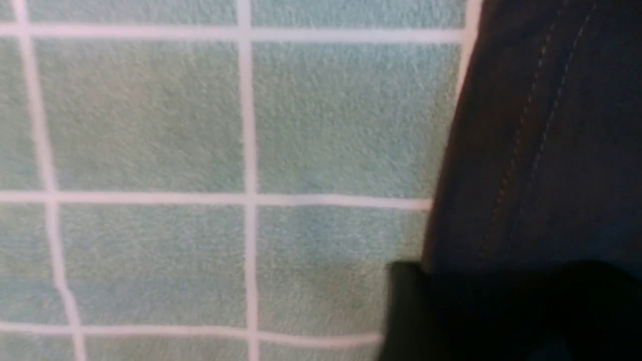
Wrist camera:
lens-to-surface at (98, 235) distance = 12 centimetres.
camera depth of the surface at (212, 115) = 10 centimetres.
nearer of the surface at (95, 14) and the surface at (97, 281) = The surface at (95, 14).
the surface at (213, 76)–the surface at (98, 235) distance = 5 centimetres.
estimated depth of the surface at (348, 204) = 11 centimetres.
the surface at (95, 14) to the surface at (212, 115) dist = 3 centimetres.
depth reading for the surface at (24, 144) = 11 centimetres.
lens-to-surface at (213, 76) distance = 10 centimetres.
